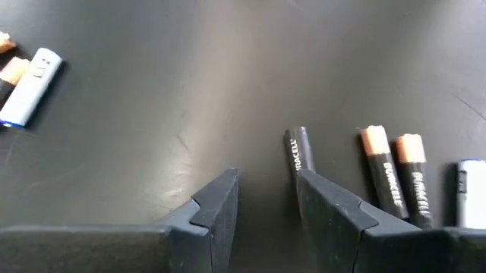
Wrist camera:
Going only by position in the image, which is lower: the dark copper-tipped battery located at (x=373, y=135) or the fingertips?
the fingertips

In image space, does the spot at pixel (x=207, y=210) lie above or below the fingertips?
below

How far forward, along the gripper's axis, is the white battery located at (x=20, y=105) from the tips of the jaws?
approximately 3.0 centimeters

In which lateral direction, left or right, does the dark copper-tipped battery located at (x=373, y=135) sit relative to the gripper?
right

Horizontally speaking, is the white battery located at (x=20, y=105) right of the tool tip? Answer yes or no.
no

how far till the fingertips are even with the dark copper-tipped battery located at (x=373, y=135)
approximately 2.1 centimeters

